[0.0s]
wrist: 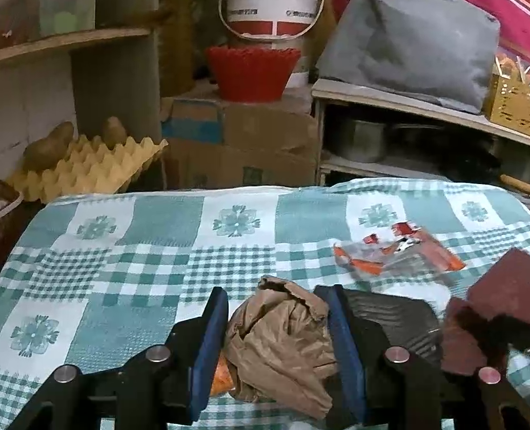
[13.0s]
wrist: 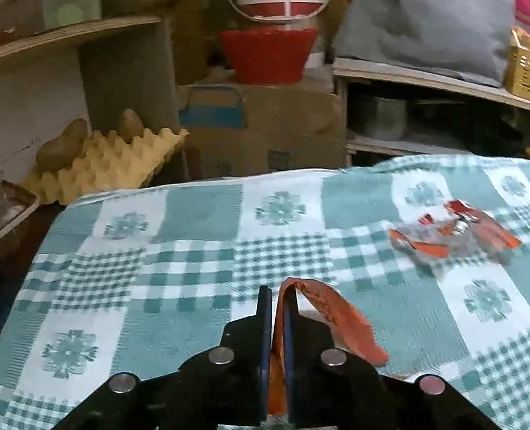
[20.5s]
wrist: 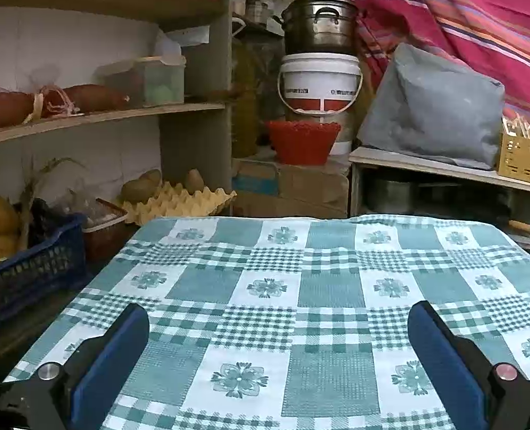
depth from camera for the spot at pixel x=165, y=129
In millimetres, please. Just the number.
980
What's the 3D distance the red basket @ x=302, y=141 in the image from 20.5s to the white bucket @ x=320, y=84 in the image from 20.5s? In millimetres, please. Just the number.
272
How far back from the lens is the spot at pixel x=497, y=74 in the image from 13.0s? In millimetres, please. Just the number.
599
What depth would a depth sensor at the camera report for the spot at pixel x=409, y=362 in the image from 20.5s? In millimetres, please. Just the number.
256
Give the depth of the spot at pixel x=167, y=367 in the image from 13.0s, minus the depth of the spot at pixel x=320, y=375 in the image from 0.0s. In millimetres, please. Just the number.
76
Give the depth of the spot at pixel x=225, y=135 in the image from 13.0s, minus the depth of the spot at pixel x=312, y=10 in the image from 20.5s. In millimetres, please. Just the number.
-255
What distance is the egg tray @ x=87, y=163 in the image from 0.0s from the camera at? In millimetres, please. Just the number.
576
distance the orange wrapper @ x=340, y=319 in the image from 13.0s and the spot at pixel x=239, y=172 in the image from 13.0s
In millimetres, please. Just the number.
589
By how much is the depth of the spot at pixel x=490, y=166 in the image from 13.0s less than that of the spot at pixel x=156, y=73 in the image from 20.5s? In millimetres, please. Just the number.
300
